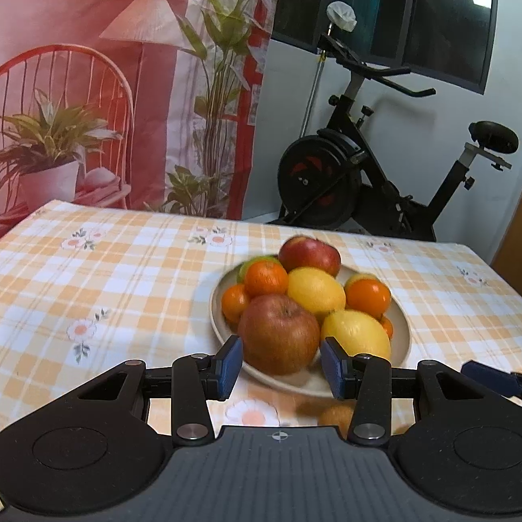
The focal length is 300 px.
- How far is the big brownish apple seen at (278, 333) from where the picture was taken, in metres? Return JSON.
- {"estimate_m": 0.212}
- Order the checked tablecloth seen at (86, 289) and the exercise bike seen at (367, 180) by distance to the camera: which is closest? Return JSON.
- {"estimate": "checked tablecloth"}
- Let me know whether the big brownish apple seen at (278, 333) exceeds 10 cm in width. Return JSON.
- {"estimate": false}
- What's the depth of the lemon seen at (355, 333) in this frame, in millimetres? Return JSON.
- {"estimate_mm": 219}
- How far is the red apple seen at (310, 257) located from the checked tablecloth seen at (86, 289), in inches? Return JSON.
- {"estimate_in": 9.7}
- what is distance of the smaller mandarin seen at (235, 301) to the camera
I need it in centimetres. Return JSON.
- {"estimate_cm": 26.1}
